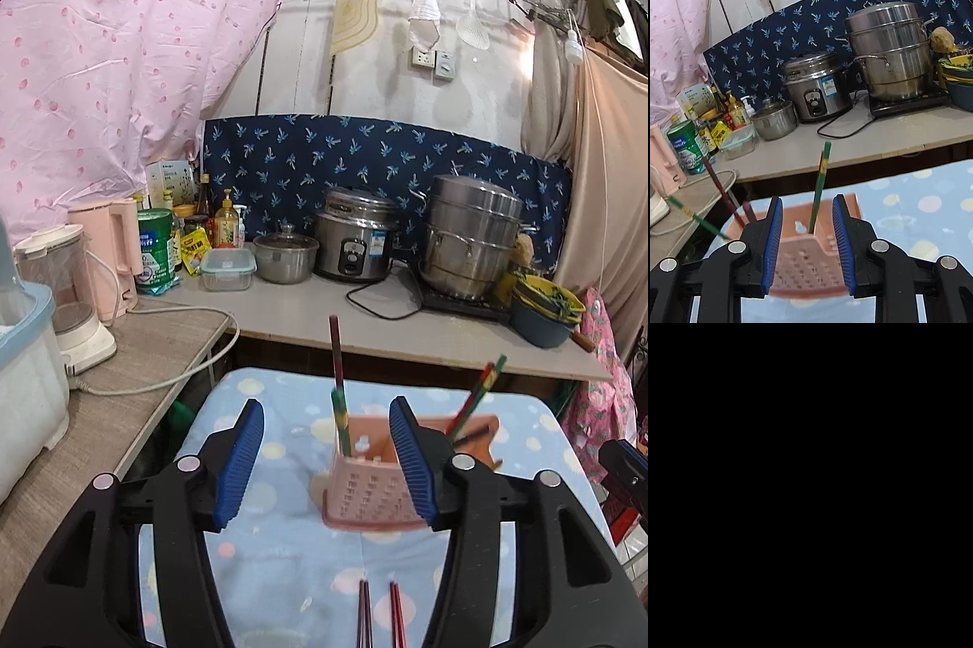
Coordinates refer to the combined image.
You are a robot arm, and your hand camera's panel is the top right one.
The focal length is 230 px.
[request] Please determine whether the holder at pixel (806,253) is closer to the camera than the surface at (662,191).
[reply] yes
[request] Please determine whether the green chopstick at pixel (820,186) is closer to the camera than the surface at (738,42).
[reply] yes
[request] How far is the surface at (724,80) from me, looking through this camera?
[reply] 120.8 cm
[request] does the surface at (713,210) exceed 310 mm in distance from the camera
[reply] yes
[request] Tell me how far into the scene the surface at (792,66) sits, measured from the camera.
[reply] 82.7 cm
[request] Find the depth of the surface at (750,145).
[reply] 86.8 cm
